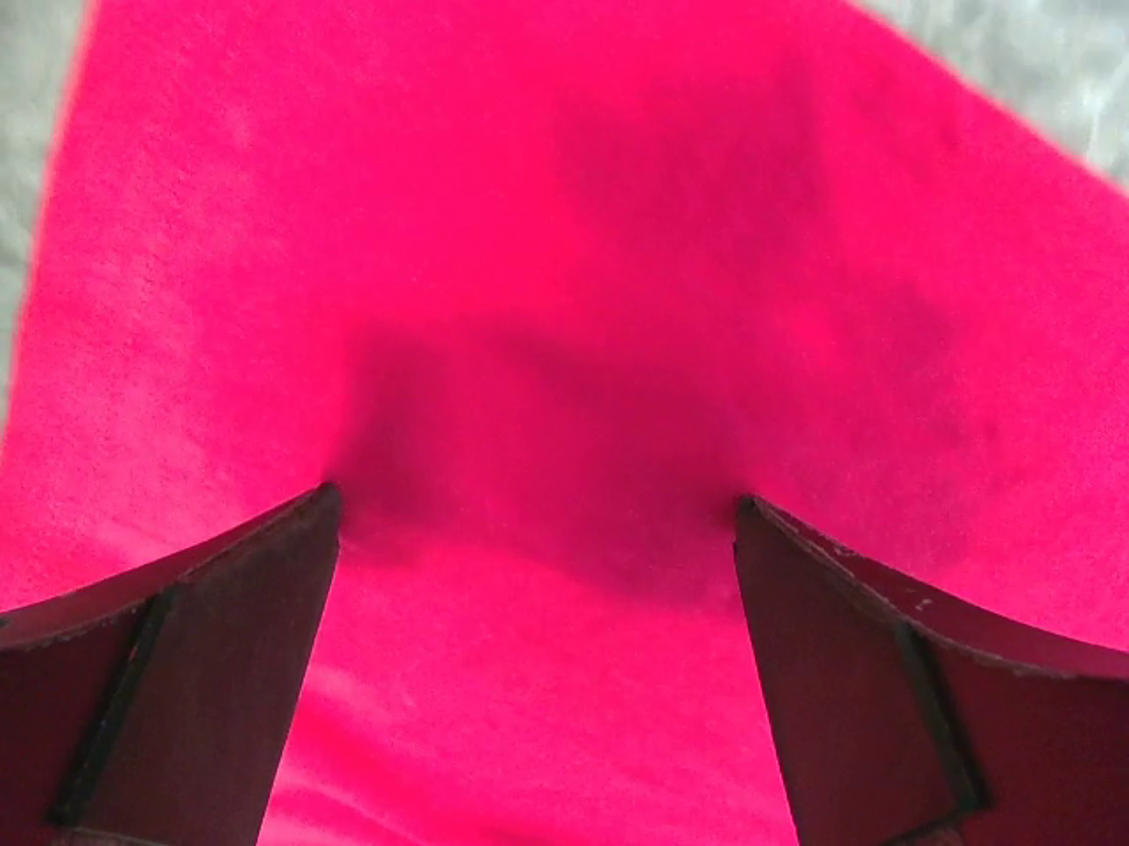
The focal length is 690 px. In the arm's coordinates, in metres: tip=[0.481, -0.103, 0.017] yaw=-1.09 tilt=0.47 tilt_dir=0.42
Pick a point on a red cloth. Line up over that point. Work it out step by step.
Red cloth: at (558, 274)
Going straight down, the gripper lands at: (534, 509)
Gap right in the image ~ 0.005 m
Gap up in the image ~ 0.051 m
Image right, in the arm's axes = (cos(yaw), sin(yaw)) = (cos(-1.09), sin(-1.09)) = (0.462, -0.887)
Image up, in the arm's axes = (-sin(yaw), cos(yaw)) = (0.887, 0.462)
Move = gap right * image right + gap up * image up = 0.005 * (0.462, -0.887) + 0.051 * (0.887, 0.462) = (0.048, 0.019) m
Target = tip + move = (0.481, -0.103) + (0.048, 0.019) = (0.529, -0.084) m
Length of the move = sqrt(0.048**2 + 0.019**2) = 0.052 m
Lined up already (within 0.02 m)? 0.052 >= 0.02, so no
